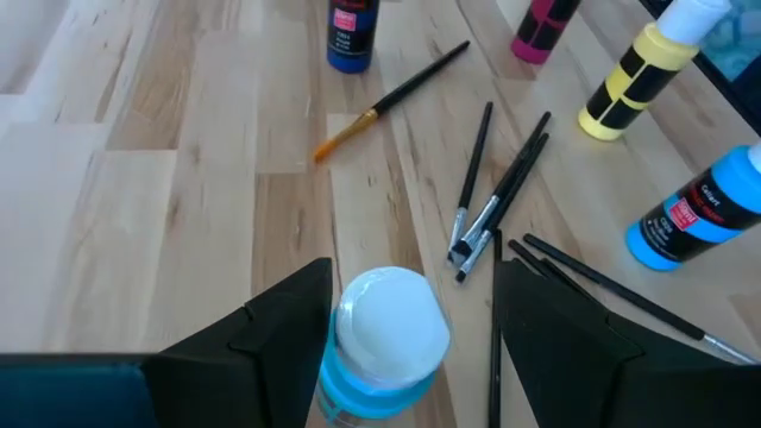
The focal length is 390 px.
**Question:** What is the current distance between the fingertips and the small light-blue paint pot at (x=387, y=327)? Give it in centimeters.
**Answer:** 2.6

